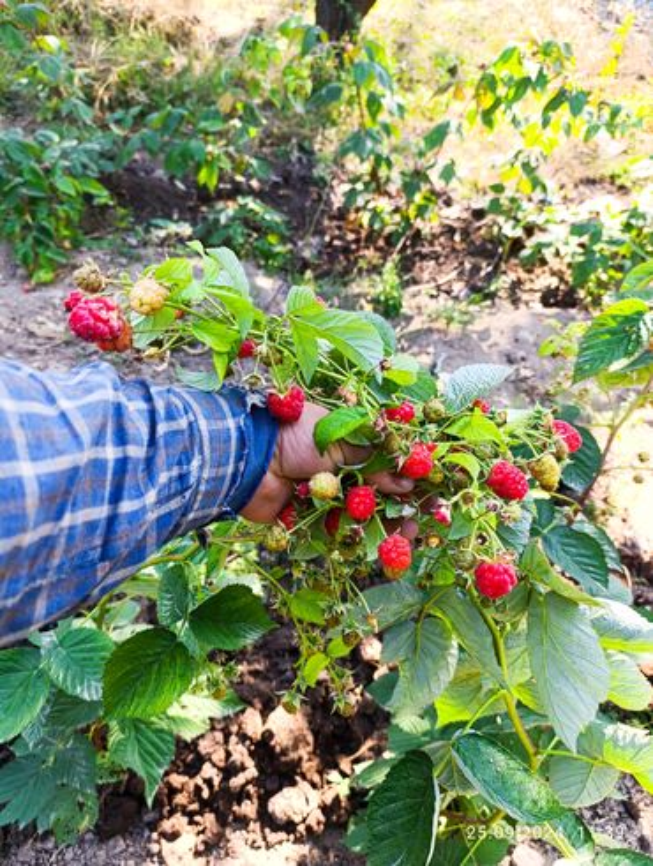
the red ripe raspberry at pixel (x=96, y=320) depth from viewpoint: 20 in.
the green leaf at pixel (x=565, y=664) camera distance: 22 in.
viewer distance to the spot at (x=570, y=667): 22 in.
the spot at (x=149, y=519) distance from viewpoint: 21 in.
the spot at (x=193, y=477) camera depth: 22 in.
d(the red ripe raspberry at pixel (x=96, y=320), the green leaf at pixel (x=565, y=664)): 12 in.
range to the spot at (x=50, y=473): 19 in.
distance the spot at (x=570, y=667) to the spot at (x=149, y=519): 10 in.
